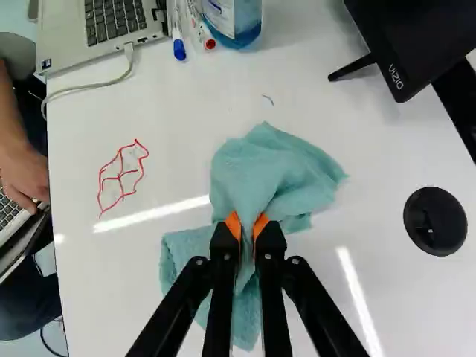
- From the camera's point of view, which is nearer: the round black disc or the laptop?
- The round black disc
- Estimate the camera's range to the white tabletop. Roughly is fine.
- 0.22 meters
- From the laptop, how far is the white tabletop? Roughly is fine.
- 0.42 meters
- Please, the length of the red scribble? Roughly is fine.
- 0.10 meters
